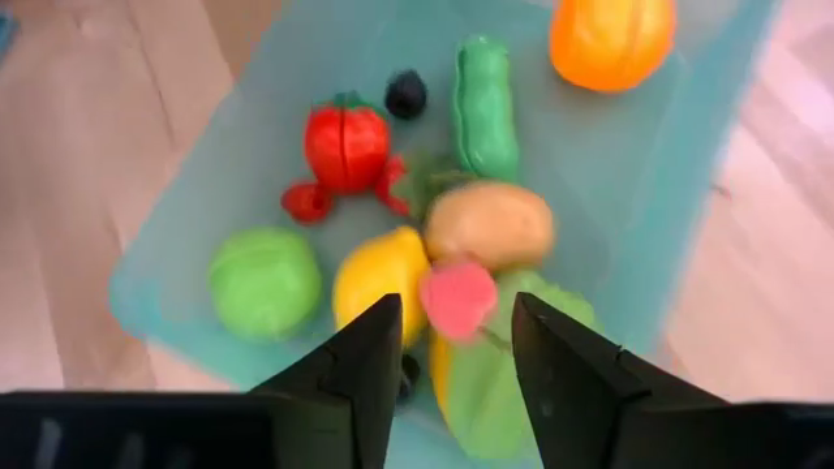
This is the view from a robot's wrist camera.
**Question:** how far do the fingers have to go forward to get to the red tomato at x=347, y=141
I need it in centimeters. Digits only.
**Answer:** 9.7

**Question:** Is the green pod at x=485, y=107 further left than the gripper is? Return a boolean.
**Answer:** False

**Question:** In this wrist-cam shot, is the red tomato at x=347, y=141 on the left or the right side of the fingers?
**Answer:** left

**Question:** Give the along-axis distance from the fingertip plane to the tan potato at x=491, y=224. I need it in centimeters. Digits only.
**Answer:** 7.1

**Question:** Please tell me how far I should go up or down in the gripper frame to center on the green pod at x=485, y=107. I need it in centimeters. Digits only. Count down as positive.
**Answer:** -4.6

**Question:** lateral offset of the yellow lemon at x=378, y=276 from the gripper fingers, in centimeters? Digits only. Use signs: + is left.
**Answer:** 2.8

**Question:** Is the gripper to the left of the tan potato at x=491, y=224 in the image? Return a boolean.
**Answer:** True

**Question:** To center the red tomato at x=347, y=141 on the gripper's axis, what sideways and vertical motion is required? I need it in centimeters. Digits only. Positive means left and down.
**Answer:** [4.4, -3.2]

